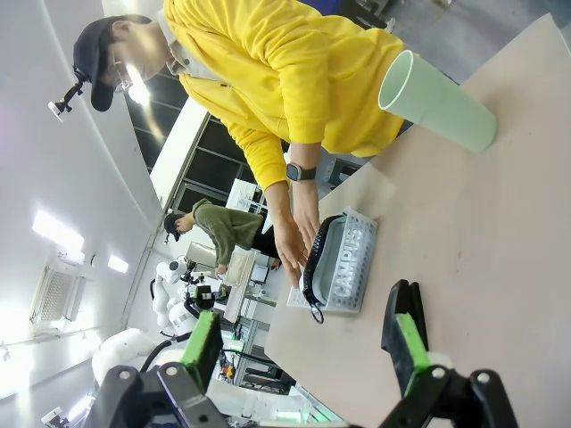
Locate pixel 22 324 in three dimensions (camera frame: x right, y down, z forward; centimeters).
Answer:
(-219.2, 85.5, 193.7)

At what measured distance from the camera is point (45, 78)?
1632mm

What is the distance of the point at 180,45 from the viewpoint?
68.4cm

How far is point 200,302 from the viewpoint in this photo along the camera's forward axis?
1.107 metres

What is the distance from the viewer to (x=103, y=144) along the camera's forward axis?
9.377 ft

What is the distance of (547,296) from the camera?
0.229 m

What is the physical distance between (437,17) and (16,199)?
3594mm

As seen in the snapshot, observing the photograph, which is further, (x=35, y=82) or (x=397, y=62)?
(x=35, y=82)

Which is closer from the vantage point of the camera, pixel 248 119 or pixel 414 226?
pixel 414 226

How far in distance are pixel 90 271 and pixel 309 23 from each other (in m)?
3.729

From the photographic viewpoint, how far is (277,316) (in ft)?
3.921

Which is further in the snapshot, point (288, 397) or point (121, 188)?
point (121, 188)

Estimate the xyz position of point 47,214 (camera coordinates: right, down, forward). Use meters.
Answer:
(-1.968, -0.058, 2.148)

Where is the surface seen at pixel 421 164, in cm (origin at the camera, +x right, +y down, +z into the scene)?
(24.8, -10.4, 54.9)

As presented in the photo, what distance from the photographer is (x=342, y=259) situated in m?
0.609

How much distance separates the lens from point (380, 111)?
2.368ft

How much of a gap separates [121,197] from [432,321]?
4169 mm

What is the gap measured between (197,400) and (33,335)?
316.7cm

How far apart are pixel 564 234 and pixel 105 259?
14.317 feet

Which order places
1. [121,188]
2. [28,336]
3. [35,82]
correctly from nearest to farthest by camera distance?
[35,82] < [28,336] < [121,188]

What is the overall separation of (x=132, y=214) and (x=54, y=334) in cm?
226.4

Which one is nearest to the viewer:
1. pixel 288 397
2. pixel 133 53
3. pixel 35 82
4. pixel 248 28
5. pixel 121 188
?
pixel 248 28

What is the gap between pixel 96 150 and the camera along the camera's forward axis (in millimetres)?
2767
